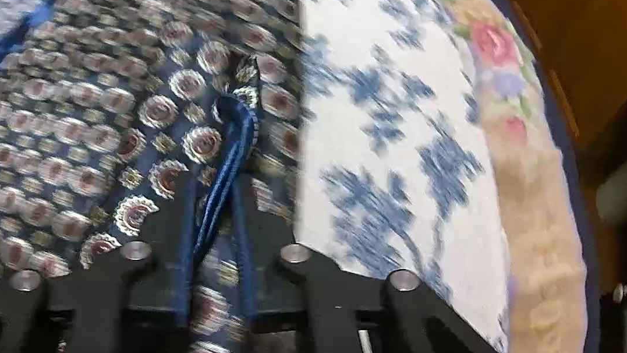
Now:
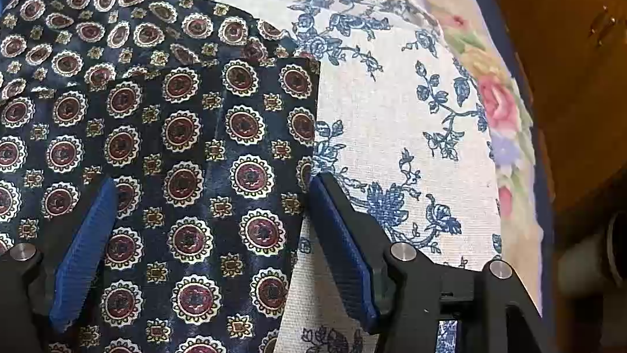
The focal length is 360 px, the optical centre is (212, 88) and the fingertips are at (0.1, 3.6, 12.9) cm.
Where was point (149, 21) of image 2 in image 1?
out of view
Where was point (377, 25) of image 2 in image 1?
out of view
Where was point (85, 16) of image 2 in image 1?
[118, 2]
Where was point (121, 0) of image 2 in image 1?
out of view
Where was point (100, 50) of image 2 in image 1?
[136, 22]
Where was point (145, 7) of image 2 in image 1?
out of view
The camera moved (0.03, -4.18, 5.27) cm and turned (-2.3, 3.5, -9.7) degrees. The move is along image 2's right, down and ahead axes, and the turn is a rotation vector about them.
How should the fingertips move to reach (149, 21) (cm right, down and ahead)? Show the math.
Match in image 1: out of view, so can't triangulate
Depth ≈ 17.0 cm
Right of the camera = (x - centre x) × depth / focal length = (149 - 212) × 17.0 / 360 = -3.0 cm
Down from the camera = (y - centre y) × depth / focal length = (21 - 88) × 17.0 / 360 = -3.2 cm
From the fingertips = (right, down, depth) - fingertips = (-3.0, -3.2, 17.0) - (0.1, 3.6, 12.9) = (-3.1, -6.8, 4.1) cm
Between the fingers? no
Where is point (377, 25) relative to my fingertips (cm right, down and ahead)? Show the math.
Match in image 1: out of view, so can't triangulate
Depth ≈ 18.0 cm
Right of the camera ≈ 9.0 cm
Down from the camera ≈ -3.5 cm
From the fingertips = (right, down, depth) - fingertips = (9.0, -3.5, 18.0) - (0.1, 3.6, 12.9) = (8.9, -7.1, 5.1) cm
Between the fingers? no
